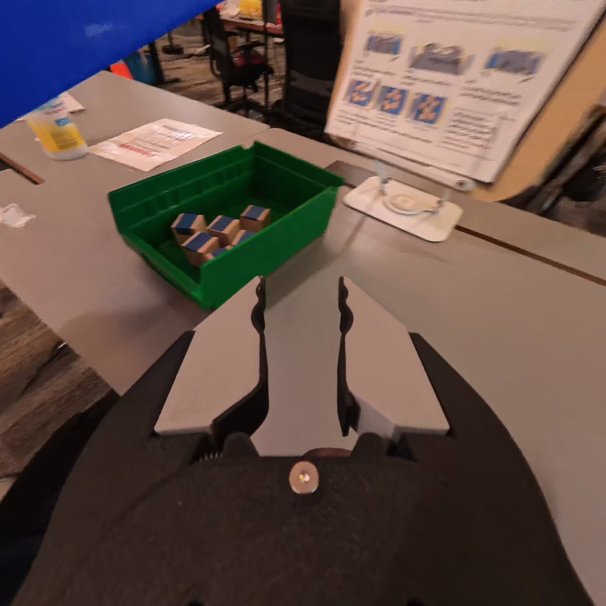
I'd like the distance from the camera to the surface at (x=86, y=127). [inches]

Close to 28 in.

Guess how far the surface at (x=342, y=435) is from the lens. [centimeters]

Roughly 27 cm from the viewpoint.

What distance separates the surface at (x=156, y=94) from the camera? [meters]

The surface at (x=156, y=94) sits about 0.93 m away.

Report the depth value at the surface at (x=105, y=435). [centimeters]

I'd estimate 6 cm.

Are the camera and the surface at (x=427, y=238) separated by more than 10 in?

yes

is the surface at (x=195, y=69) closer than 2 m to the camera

no

